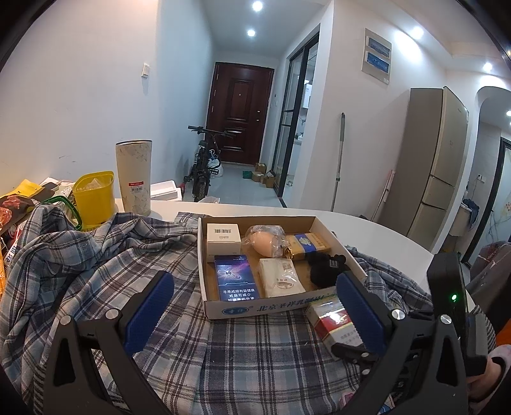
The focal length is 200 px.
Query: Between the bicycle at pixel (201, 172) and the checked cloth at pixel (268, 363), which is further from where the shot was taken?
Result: bicycle
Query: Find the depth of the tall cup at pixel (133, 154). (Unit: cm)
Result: 31.9
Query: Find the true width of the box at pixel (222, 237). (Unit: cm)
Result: 5.2
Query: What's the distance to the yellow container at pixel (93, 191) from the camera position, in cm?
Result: 29.4
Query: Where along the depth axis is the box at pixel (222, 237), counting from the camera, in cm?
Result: 29.3
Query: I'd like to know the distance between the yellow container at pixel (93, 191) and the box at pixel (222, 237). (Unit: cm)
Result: 29.0
